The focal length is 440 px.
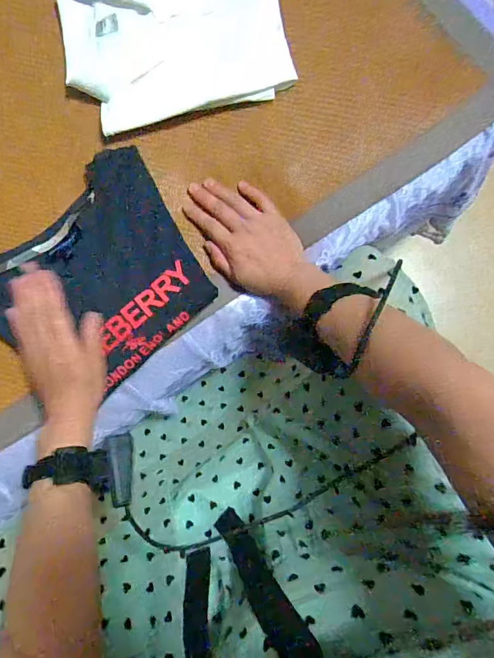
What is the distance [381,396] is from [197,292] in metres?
0.23

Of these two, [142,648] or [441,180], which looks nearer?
[142,648]

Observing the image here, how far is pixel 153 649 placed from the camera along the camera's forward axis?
0.45 m

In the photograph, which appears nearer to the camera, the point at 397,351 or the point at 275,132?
the point at 397,351

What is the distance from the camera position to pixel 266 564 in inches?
18.38

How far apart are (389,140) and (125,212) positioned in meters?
0.31

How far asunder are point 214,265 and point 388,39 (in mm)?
316

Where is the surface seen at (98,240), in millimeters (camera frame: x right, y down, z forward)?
(-173, -104, 492)

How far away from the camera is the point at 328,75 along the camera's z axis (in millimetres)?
504

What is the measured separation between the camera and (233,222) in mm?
511

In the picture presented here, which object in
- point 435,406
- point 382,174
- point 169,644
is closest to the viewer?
point 435,406

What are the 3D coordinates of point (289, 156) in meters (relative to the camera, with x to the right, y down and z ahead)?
(0.049, -0.207, 0.518)

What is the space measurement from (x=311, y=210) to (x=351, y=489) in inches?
12.44

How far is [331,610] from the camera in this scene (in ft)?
1.25

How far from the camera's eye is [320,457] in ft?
1.73

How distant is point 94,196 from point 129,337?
0.559 feet

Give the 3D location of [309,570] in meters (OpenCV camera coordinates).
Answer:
(0.058, 0.228, 0.432)

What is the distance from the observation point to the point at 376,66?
0.49 meters

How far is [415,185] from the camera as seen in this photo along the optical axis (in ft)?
1.69

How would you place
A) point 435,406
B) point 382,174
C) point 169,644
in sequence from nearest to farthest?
1. point 435,406
2. point 169,644
3. point 382,174

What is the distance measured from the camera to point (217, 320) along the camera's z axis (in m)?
0.54

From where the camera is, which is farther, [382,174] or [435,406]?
[382,174]

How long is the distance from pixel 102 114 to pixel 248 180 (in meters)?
0.19
